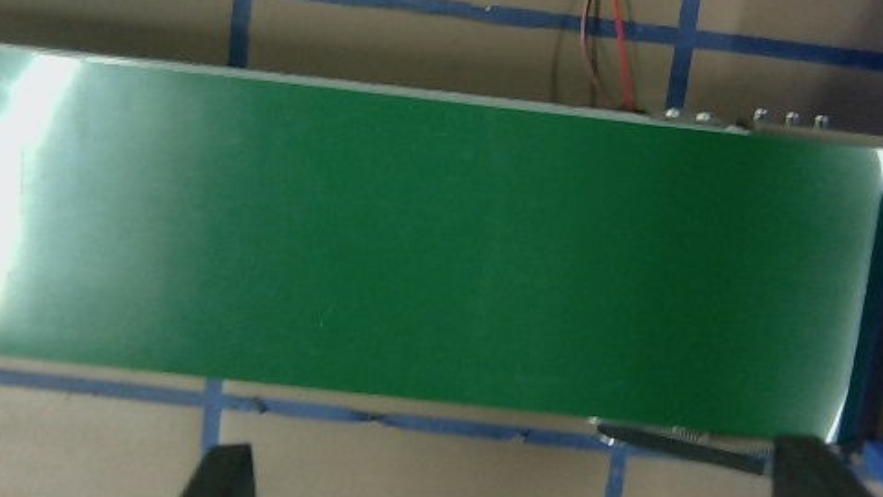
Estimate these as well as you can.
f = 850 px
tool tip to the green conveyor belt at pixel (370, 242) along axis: 10 inches
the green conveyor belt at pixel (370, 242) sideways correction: 2 inches left
